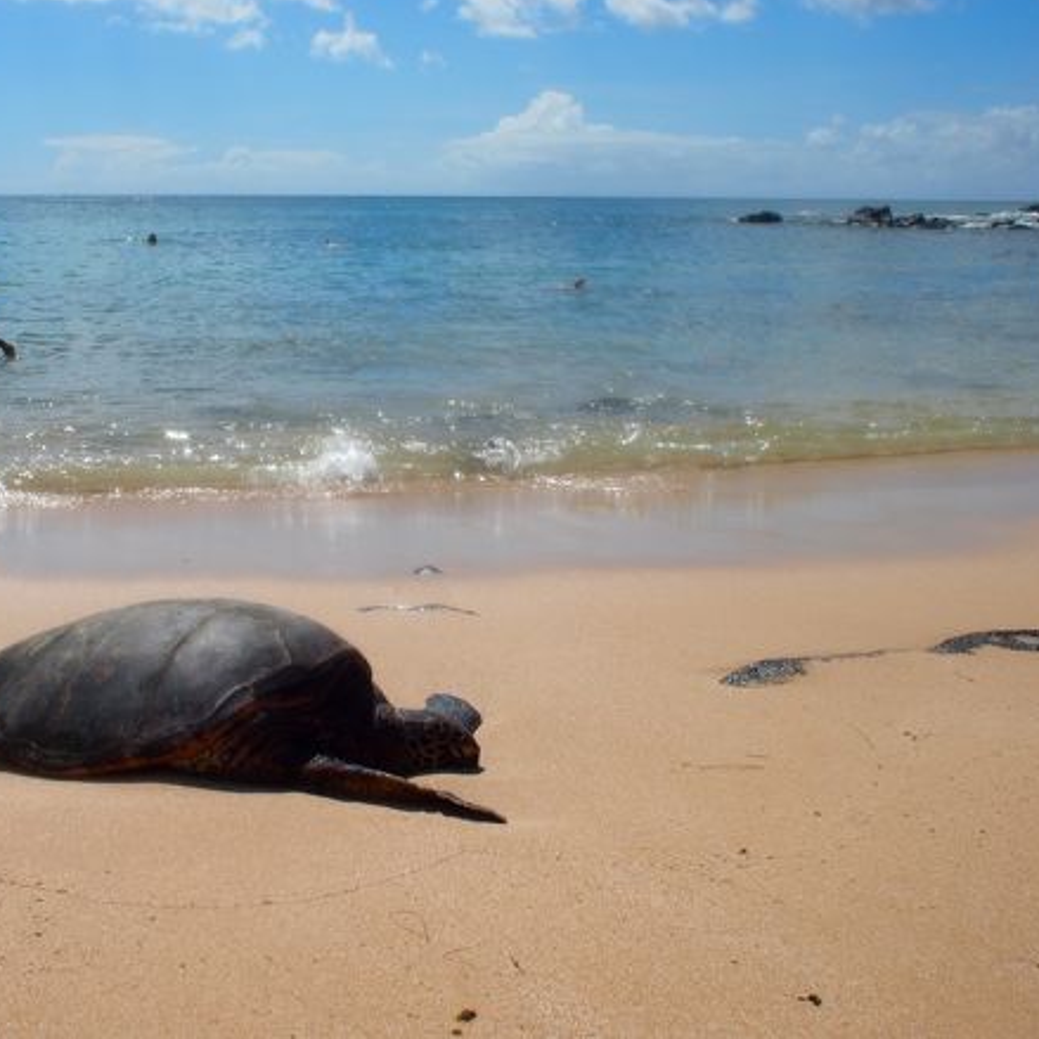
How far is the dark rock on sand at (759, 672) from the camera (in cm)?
530.9
